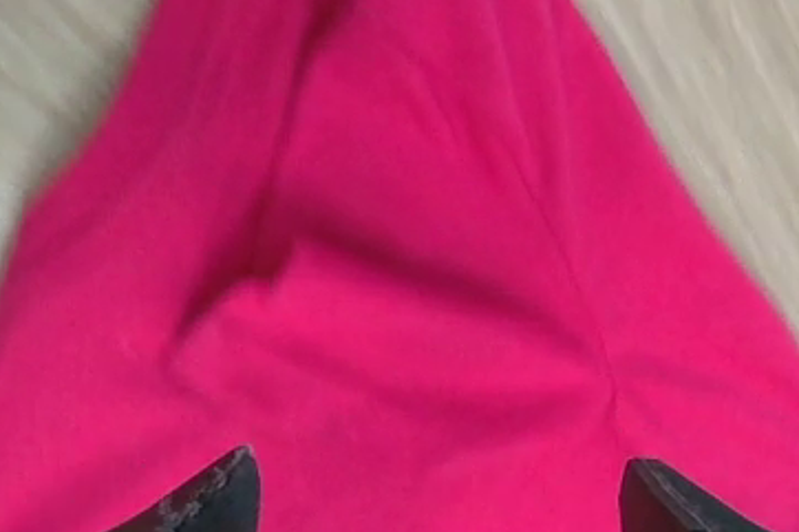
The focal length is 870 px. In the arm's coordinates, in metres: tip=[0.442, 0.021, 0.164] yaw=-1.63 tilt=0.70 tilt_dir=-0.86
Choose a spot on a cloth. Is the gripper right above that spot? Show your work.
Cloth: at (371, 230)
Going straight down, the gripper lands at: (201, 263)
Error right in the picture ≈ 0.057 m
Error up in the picture ≈ 0.002 m
Picture right, in the arm's axes = (cos(yaw), sin(yaw)) = (cos(-1.63), sin(-1.63)) = (-0.059, -0.998)
Picture up, in the arm's axes = (-sin(yaw), cos(yaw)) = (0.998, -0.059)
Move = error right × picture right + error up × picture up = 0.057 × (-0.059, -0.998) + 0.002 × (0.998, -0.059) = (-0.001, -0.057) m
New position = tip + move = (0.442, 0.021) + (-0.001, -0.057) = (0.441, -0.036) m
Distance to move = √((-0.001)² + (-0.057)²) = 0.057 m
Lined up (within 0.02 m)? 0.057 ≥ 0.02, so no
